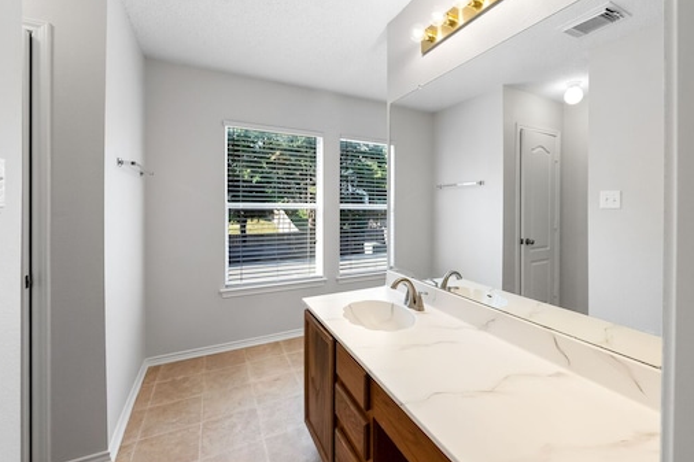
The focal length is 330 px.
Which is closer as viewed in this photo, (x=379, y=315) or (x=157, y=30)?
(x=379, y=315)

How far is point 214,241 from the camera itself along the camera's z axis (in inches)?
119

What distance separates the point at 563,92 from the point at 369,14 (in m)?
1.43

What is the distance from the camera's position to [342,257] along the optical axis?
11.3 feet

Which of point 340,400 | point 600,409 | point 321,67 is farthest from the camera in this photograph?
point 321,67

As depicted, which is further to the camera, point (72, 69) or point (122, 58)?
point (122, 58)

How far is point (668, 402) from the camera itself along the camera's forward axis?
28 cm

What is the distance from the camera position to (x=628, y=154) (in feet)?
2.93

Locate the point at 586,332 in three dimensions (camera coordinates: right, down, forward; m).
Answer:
(0.77, 0.32, 1.00)

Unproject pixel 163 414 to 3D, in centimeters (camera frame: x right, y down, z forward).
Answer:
(-111, 113, 220)

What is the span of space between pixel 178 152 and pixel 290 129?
954 mm

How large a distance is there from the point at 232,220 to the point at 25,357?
64.5 inches

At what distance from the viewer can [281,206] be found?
321 centimetres

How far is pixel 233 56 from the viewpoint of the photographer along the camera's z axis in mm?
2652

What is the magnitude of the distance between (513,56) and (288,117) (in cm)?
228

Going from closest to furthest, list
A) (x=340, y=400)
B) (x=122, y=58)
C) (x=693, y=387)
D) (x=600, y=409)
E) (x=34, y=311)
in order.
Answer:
(x=693, y=387)
(x=600, y=409)
(x=340, y=400)
(x=34, y=311)
(x=122, y=58)

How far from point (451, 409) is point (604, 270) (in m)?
0.65

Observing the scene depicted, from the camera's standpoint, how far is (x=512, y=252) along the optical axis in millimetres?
1319

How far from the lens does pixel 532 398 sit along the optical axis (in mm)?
879

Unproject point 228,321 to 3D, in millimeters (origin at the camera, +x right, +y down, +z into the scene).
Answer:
(-1032, 799, 3095)

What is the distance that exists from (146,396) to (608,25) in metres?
3.13

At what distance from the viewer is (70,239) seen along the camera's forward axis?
67.9 inches
